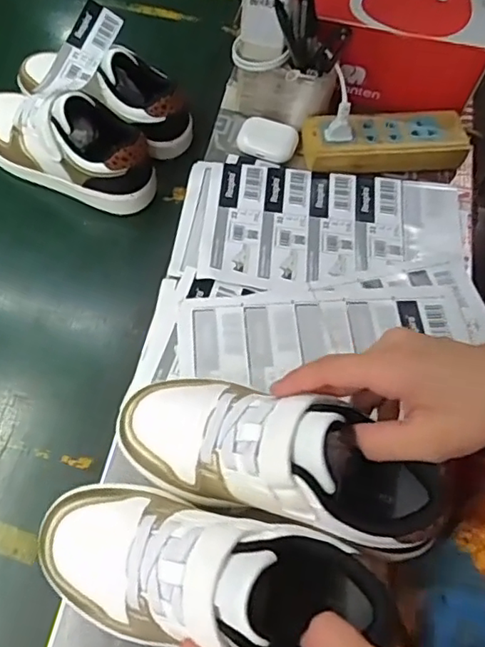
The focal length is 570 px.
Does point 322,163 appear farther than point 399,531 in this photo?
Yes

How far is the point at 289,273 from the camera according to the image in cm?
50.7

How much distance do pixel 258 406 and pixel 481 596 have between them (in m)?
0.16

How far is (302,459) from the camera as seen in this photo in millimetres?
335

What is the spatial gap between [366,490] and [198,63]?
2.154ft

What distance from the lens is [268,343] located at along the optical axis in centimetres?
47.4

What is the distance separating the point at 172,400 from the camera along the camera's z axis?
0.40 m

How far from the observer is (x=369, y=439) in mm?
353

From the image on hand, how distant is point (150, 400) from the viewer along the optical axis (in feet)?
1.30

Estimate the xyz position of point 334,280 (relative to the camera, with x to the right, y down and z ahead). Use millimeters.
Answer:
(80, -39, 507)

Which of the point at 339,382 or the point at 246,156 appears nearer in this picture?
the point at 339,382

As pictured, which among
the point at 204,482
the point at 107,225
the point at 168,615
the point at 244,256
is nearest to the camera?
the point at 168,615

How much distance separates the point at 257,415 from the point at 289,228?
224 millimetres

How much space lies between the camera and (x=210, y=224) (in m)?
0.52

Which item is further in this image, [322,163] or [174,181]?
[174,181]

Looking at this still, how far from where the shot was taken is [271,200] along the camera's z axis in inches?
21.29

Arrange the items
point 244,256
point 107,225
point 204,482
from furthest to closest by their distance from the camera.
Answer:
point 107,225 → point 244,256 → point 204,482

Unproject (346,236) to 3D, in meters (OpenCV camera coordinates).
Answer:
(0.096, -0.081, 0.530)

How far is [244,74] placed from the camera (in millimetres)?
553

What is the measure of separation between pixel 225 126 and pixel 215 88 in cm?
30.9

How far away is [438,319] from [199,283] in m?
0.20

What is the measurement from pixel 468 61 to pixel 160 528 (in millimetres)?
494

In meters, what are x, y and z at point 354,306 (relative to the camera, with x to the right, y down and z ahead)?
(0.093, -0.016, 0.491)
